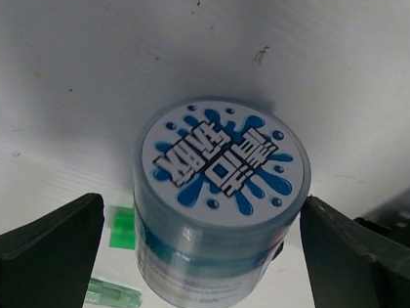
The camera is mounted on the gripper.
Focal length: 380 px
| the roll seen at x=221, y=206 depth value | 12.1 cm |
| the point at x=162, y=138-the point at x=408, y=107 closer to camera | The point at x=162, y=138 |
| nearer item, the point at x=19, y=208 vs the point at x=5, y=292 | The point at x=5, y=292 |
